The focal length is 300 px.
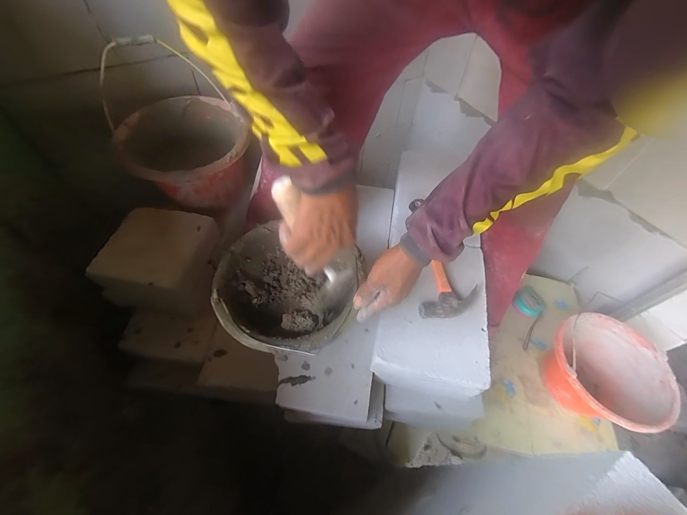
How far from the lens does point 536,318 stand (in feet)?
2.941

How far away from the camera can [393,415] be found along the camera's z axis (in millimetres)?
682

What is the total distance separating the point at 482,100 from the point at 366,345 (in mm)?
1003

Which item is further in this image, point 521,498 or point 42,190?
point 42,190

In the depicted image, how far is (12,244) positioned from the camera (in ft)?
1.724

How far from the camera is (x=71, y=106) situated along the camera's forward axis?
832mm

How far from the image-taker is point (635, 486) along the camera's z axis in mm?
273

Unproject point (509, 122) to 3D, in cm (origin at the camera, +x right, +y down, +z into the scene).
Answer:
(16.7, -13.7, 30.0)

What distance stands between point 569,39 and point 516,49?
8.72 inches

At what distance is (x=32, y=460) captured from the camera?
398 mm

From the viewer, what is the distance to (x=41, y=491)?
0.396 meters

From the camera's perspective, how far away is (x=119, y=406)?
2.203ft

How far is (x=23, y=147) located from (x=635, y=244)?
1.606 metres

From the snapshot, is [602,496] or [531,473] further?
[531,473]

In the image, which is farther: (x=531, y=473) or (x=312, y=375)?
(x=312, y=375)

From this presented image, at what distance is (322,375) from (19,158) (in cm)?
85.0

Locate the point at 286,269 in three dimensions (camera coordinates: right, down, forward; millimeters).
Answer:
(-104, 22, 547)

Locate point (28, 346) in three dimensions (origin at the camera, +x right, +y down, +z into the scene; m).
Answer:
(-0.504, 0.142, 0.476)

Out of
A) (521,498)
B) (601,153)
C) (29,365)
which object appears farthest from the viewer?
(29,365)

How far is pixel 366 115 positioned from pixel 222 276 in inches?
16.01

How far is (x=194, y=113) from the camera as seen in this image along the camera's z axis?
762 mm

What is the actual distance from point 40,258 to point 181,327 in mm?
289

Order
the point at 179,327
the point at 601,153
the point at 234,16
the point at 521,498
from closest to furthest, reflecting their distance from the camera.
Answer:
the point at 234,16
the point at 601,153
the point at 521,498
the point at 179,327
